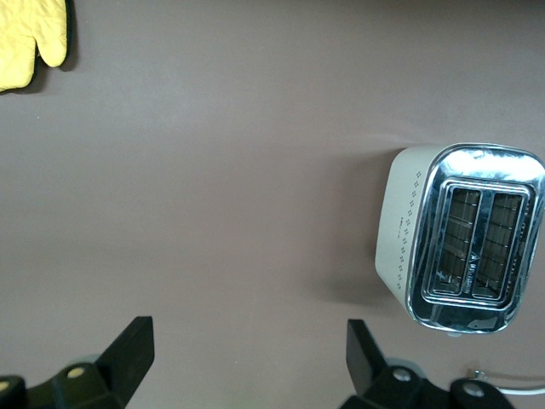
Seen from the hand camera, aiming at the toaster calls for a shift up.
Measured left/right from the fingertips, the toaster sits 26.6 cm right.
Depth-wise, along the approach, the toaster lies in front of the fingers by 27.6 cm.
